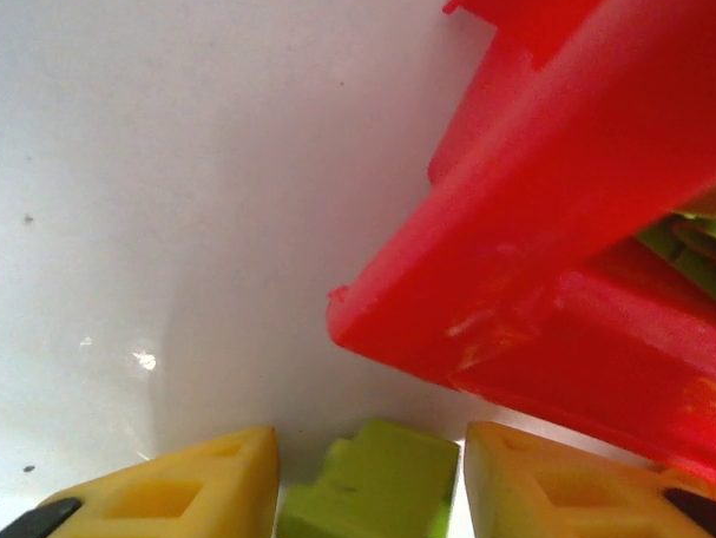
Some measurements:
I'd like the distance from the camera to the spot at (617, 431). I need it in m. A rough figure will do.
0.06 metres.
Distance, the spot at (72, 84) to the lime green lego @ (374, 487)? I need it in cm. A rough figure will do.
8 centimetres.
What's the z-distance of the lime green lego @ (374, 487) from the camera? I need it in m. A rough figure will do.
0.07 metres.
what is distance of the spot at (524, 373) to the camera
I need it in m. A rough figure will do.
0.05 metres.
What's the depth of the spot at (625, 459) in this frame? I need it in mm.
102 millimetres.
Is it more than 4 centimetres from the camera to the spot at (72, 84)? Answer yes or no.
Yes.
